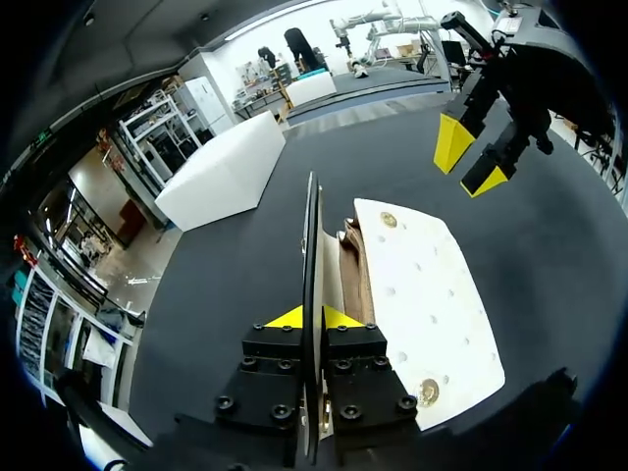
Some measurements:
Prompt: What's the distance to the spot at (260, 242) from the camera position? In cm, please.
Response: 39.5

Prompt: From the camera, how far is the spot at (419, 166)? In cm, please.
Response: 37.5

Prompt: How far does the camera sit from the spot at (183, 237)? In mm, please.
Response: 552

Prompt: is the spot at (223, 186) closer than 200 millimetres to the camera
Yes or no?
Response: No

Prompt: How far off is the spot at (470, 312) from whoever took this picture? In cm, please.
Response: 13.5

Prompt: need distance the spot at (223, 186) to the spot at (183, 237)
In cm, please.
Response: 25.1

